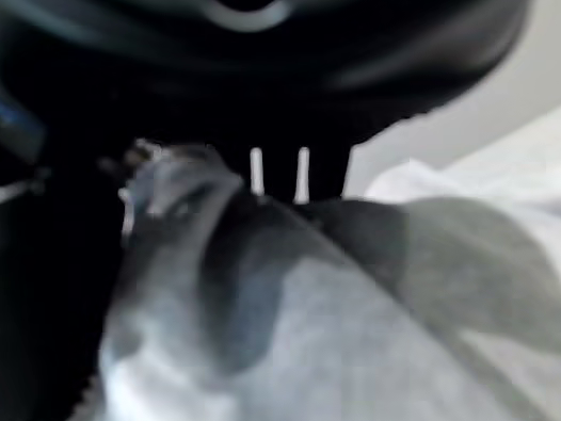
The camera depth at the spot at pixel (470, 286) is 10 cm.
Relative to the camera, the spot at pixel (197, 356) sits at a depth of 6 cm.
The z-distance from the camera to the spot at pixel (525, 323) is 10 cm.
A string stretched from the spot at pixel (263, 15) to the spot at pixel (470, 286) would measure 10 cm.
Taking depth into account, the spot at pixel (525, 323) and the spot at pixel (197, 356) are 10 cm apart.
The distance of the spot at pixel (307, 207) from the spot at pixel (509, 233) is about 5 cm.
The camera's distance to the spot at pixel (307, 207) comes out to 9 cm.
